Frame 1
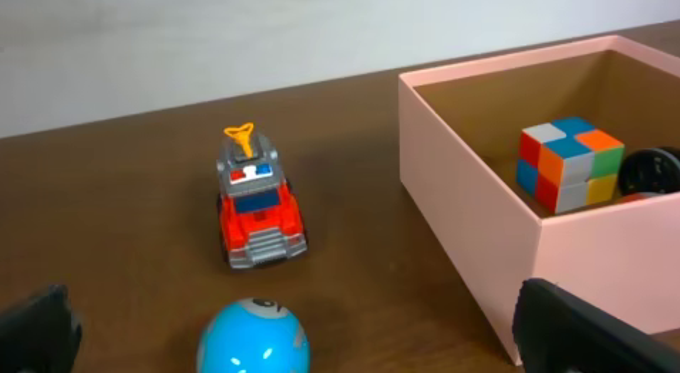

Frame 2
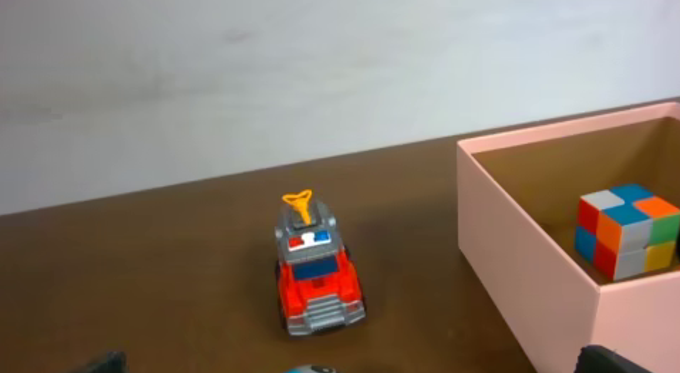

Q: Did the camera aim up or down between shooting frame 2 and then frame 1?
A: Down.
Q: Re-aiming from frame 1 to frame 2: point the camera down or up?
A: Up.
